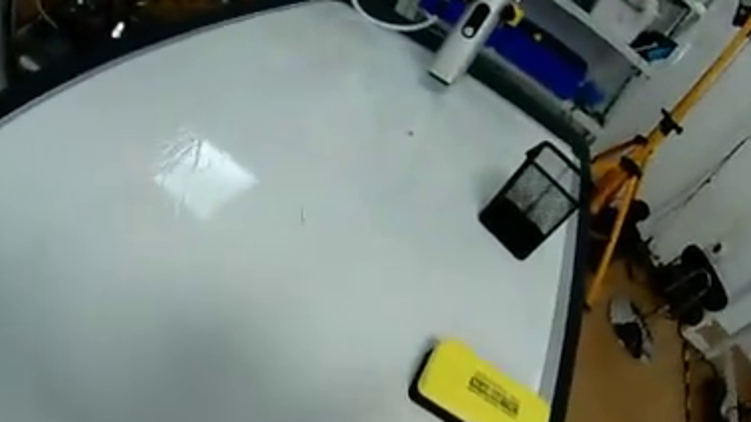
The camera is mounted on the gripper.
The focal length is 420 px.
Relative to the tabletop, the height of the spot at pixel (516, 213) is 4 cm.
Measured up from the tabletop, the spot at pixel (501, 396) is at 3 cm.
